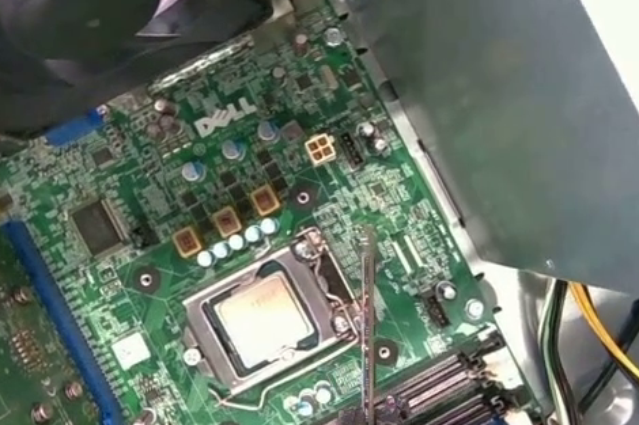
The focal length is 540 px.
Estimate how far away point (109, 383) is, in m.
0.23
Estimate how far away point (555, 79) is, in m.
0.11
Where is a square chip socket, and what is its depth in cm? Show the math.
Location: (258, 325)
Edge pixels: (201, 352), (343, 277)
Span in the image = √((343 - 201)² + (352 - 277)²) = 161 px
Real span ≈ 6.7 cm
Depth = focal length · real span / span in the image = 540 · 6.7 / 161 = 22.5 cm
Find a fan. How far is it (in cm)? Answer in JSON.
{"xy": [59, 3], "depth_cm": 11.9}
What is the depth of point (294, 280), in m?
0.23
